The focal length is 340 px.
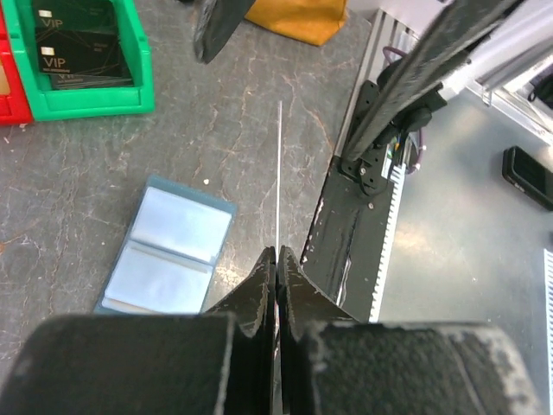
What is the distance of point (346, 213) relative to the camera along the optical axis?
49.2 cm

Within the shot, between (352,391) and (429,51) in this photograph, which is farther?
(429,51)

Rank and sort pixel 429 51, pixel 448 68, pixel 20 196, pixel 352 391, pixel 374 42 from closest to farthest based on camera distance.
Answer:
pixel 352 391, pixel 429 51, pixel 448 68, pixel 20 196, pixel 374 42

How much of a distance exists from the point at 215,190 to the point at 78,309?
0.195 metres

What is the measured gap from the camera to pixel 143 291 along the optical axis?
1.140 ft

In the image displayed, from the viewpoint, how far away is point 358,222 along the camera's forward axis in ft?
1.618

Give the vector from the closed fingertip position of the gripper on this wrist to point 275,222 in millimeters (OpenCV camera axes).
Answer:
(-7, -1, 296)

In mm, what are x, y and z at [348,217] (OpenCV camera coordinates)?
(97, 13, 491)

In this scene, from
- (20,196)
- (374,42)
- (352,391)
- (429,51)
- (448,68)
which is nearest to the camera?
(352,391)

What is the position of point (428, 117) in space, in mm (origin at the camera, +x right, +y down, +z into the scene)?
(192, -120, 442)

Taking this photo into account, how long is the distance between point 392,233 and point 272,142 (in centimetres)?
22.6

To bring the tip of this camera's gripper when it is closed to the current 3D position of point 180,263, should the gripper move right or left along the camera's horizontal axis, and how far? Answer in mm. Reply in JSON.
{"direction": "left", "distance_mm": 110}

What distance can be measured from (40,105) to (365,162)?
415 mm

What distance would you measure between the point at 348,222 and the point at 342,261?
59mm

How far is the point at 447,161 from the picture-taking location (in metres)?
0.614

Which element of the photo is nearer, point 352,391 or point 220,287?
point 352,391

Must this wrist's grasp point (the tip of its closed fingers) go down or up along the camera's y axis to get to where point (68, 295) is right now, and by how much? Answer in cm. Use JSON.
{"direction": "down", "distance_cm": 6.6}

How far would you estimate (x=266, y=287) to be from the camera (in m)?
0.096

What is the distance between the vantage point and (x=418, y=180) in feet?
1.870

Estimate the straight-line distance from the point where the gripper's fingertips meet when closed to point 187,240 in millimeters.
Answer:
252

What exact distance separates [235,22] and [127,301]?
297 millimetres

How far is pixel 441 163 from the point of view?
60.6 centimetres

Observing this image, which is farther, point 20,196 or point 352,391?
point 20,196

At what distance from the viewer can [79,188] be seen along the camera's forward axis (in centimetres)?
36.5

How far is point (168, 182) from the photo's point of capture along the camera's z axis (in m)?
0.375

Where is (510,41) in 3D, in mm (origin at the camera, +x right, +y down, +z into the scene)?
(247, -180, 362)

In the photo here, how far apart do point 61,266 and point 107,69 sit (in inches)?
9.39
